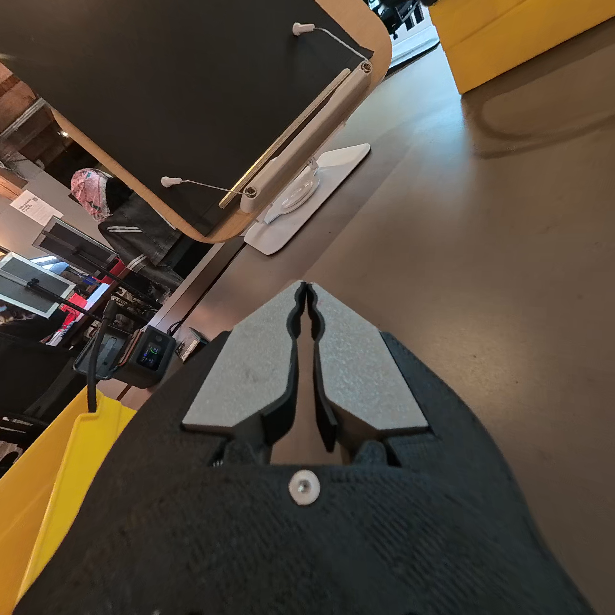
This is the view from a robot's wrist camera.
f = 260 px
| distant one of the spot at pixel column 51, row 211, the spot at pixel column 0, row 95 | The spot at pixel column 0, row 95 |
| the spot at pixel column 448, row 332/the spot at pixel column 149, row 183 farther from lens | The spot at pixel column 149, row 183 |
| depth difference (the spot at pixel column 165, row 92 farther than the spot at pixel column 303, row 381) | 2.7 in |
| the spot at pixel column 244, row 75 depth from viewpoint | 11.1 in |
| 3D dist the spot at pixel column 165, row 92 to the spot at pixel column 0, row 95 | 289.9 in |
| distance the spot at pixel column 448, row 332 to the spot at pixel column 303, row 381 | 4.3 in |
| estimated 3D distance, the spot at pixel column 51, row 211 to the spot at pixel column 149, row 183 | 193.8 in |
